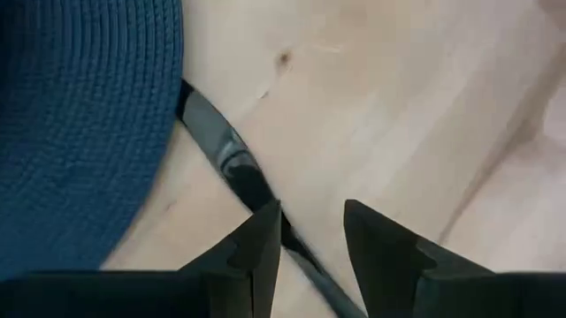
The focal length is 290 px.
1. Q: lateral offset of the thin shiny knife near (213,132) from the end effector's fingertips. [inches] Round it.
Left: 2 inches.
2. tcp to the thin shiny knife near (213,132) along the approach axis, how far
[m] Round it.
Approximately 0.06 meters.
